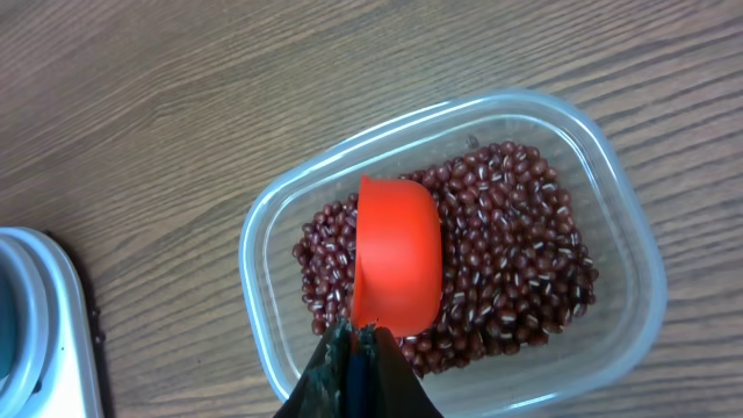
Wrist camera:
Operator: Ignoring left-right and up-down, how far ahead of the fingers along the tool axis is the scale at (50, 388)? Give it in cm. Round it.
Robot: Approximately 11cm.
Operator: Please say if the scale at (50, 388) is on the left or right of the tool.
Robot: Left.
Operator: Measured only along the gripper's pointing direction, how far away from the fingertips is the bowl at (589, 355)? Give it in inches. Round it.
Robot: Approximately 1in.
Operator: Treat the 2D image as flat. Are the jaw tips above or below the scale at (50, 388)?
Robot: Above.
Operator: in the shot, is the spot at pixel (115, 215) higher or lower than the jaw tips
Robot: Higher.
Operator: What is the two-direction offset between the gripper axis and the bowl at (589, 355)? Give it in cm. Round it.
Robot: Right: 8cm, down: 3cm.
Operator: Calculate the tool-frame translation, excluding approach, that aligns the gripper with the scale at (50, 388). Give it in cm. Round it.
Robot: Left: 22cm, down: 15cm.
